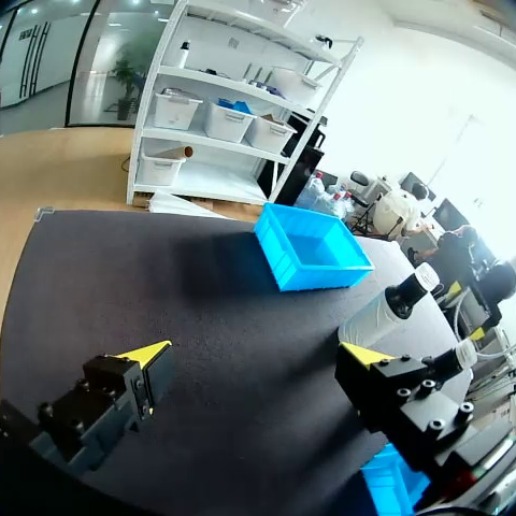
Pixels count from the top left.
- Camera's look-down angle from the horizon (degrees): 40 deg
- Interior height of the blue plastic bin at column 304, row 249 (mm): 66mm
